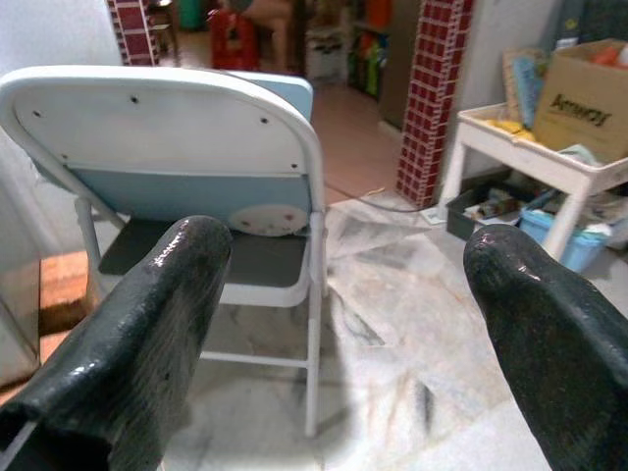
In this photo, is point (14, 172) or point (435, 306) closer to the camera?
point (14, 172)

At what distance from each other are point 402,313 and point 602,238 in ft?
1.918

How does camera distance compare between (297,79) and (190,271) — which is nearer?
(190,271)

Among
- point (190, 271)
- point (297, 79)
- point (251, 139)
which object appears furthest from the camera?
point (297, 79)

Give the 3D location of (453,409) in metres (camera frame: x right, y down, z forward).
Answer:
(0.320, 0.405, 0.899)

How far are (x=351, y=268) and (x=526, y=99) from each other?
30.67 inches

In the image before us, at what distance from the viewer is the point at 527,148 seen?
1.095m

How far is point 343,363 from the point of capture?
998 millimetres

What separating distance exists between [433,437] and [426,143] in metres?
0.936

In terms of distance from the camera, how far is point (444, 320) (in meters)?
1.100

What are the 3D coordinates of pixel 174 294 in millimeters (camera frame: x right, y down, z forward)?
(-26, 12, 73)

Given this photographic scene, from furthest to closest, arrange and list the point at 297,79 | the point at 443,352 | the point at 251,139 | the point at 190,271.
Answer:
the point at 443,352, the point at 297,79, the point at 251,139, the point at 190,271

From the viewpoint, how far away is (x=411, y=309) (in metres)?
1.131

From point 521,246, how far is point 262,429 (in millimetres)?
912

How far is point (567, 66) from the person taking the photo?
3.574 feet

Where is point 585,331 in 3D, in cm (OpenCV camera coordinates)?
(4.3, 1.6, 6.2)

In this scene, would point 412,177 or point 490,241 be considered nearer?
point 490,241

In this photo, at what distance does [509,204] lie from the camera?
1409 mm

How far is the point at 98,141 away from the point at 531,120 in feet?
4.100

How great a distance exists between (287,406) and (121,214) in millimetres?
555

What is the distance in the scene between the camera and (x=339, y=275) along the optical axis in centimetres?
125.0

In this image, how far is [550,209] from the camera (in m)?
1.190

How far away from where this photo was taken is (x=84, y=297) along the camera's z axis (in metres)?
0.904
